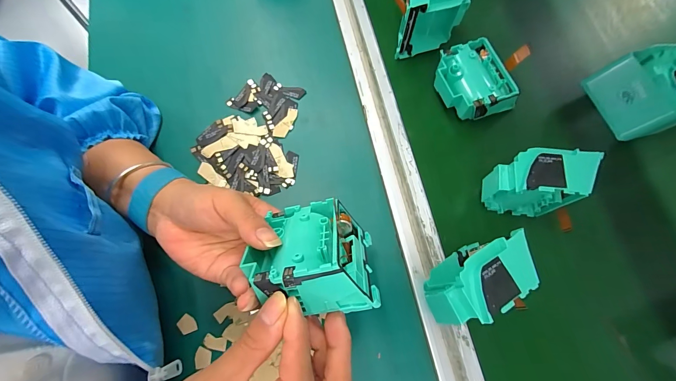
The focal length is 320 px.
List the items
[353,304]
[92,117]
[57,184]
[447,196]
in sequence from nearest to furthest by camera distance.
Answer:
1. [353,304]
2. [57,184]
3. [92,117]
4. [447,196]

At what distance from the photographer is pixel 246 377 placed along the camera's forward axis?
16.8 centimetres

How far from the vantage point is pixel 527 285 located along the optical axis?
0.766ft

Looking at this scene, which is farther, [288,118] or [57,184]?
[288,118]

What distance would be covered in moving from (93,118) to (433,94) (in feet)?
1.09

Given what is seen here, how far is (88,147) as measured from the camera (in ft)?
0.91

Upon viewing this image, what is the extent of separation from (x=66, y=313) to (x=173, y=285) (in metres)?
0.14

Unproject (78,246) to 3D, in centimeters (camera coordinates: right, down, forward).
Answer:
(-16.5, 3.5, 20.5)

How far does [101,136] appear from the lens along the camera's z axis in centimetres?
28.2

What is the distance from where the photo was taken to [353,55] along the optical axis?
1.244 feet

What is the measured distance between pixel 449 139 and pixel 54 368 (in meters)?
0.36

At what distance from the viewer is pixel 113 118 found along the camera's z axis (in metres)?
0.29

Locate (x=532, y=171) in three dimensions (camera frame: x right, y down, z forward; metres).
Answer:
(0.157, -0.015, 0.260)

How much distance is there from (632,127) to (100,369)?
49.0 cm

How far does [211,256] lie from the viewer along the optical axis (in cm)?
24.2

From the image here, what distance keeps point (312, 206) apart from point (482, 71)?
0.780ft

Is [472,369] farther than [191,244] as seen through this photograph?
Yes

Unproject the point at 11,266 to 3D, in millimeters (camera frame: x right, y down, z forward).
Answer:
(-150, 35, 148)

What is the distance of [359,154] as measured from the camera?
0.34 metres

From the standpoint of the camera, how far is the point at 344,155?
33.8cm

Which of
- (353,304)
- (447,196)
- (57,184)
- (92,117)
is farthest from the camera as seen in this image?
(447,196)

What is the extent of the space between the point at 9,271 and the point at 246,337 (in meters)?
0.11

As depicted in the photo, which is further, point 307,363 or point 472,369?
point 472,369
